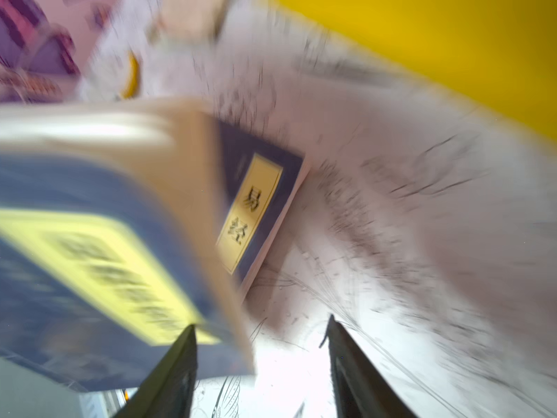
Question: How big is the gap between the gripper tips and the book at (84, 205)? Answer in centimeters. Format: JSON
Answer: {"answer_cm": 7.5}

